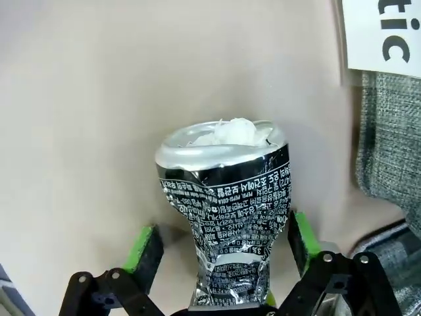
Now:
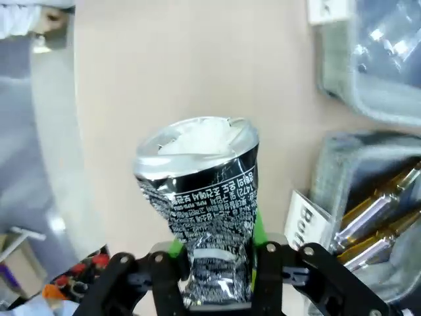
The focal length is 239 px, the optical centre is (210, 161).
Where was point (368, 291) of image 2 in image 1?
on the gripper
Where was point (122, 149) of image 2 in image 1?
[55, 290]
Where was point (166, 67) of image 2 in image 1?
[78, 183]
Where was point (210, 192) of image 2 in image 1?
moved
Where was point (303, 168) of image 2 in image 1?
hidden
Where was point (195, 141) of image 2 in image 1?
moved
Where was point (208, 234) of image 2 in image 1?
moved
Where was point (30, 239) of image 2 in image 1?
[6, 288]
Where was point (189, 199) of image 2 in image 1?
moved
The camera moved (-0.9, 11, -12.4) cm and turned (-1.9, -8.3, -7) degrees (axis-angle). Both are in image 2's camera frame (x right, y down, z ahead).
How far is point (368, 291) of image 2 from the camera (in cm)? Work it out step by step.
Same point in image 1: it moves with the camera, so can't triangulate
Depth by eye ≈ 6.7 cm
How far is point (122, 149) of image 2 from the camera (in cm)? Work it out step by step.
Same point in image 1: (55, 290)
Lens distortion: too large to triangulate
Depth by eye ≈ 30.8 cm
